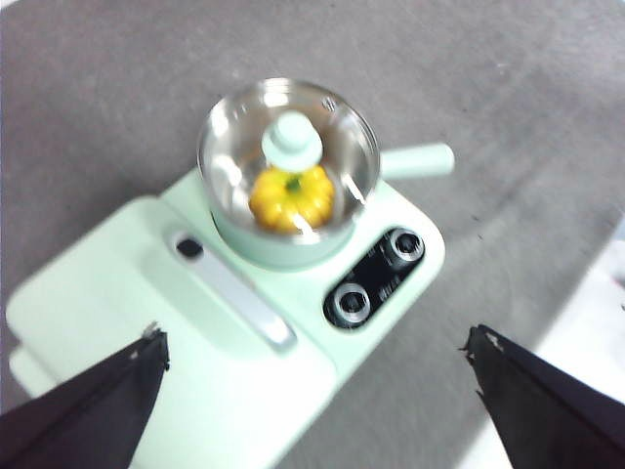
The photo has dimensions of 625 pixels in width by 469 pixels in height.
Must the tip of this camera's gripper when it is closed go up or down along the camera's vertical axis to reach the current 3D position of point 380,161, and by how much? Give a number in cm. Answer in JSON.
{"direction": "up", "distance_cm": 9.3}

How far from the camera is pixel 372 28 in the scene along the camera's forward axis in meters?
0.635

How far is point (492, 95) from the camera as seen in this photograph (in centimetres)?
61.7

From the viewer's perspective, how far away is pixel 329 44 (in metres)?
0.616

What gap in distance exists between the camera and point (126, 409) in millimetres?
101

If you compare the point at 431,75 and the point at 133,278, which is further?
the point at 431,75

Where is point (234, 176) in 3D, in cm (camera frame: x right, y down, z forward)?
(-7.5, -5.2, 39.3)

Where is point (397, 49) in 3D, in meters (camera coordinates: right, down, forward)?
(0.110, -0.261, 0.627)

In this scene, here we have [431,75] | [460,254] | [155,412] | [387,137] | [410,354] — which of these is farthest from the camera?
[431,75]

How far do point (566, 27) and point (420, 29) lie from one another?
0.236m

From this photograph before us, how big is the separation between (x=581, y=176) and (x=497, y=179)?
0.383ft

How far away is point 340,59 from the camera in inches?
24.00

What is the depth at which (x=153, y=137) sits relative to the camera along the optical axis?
1.751 feet

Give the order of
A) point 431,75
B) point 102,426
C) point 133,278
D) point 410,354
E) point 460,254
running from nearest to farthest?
point 102,426 → point 133,278 → point 410,354 → point 460,254 → point 431,75

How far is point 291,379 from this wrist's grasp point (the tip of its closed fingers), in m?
0.266

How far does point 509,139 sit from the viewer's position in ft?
1.945

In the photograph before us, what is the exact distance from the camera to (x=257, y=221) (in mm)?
399

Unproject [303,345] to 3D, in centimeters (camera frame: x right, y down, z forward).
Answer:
(-1.4, 9.5, 38.1)

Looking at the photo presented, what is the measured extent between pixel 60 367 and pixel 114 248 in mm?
105

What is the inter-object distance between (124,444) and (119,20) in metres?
0.632

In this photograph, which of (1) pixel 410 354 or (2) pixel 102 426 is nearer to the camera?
(2) pixel 102 426

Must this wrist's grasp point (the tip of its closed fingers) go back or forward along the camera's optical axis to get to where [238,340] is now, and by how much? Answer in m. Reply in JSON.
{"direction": "forward", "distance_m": 0.255}

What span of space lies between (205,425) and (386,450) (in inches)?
7.38

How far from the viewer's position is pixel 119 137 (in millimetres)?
529

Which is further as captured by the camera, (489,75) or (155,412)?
(489,75)

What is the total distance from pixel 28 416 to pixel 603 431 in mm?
99

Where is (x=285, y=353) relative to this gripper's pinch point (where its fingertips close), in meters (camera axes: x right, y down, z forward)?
(-0.030, 0.071, 0.254)
